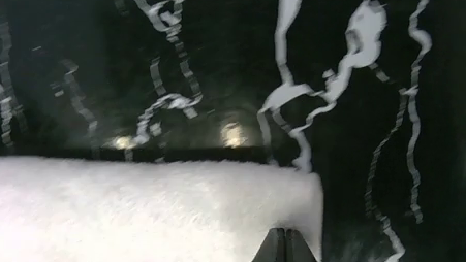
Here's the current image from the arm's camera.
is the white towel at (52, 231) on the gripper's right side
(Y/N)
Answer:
N
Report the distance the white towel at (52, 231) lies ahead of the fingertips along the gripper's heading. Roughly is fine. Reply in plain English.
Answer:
Measured along the approach axis, the fingertips are short of the white towel at (52, 231) by 1 in.
